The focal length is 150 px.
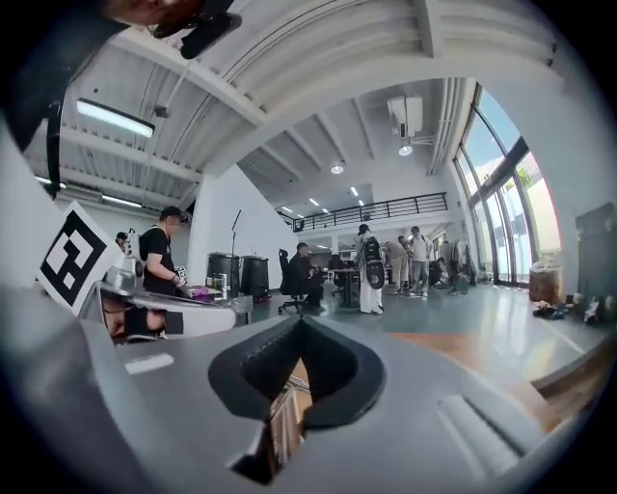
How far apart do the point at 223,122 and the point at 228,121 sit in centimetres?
7.4

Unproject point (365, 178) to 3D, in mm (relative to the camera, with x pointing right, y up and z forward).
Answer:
(2891, 3112, 6415)

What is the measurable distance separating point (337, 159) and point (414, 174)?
12.040ft

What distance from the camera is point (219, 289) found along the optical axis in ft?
5.090

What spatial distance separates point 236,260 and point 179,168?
217.6 cm

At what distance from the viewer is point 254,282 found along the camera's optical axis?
3108mm

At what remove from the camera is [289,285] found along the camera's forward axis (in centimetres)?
248.1

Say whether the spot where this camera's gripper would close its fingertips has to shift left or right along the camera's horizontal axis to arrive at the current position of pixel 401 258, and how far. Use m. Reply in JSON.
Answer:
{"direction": "right", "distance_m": 2.605}

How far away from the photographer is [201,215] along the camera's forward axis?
218.0 centimetres

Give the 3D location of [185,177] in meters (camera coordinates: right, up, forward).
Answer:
(-2.326, 1.284, 2.199)

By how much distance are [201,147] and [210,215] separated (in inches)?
46.36

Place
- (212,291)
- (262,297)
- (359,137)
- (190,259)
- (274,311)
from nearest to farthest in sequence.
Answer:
(212,291), (190,259), (274,311), (262,297), (359,137)

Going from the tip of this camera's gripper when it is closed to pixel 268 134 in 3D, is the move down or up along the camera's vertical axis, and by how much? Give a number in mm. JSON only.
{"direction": "up", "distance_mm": 1390}

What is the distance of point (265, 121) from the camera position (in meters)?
1.375

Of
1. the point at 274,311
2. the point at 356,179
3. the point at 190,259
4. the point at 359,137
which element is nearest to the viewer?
the point at 190,259

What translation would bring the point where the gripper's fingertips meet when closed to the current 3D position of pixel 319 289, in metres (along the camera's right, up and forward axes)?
(0.258, -0.805, 2.499)

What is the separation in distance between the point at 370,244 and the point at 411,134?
4.715 meters

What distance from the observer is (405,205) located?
17.911ft

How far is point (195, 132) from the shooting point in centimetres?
149.5

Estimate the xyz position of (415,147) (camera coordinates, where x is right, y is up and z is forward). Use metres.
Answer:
(4.614, 4.039, 4.583)

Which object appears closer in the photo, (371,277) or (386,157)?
(371,277)

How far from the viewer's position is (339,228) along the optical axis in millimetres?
6642

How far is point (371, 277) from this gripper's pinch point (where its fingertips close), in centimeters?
236.9

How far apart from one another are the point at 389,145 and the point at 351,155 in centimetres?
186.6

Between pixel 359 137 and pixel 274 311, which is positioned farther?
pixel 359 137

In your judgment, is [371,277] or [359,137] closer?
[371,277]

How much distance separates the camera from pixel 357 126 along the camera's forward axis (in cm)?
463.9
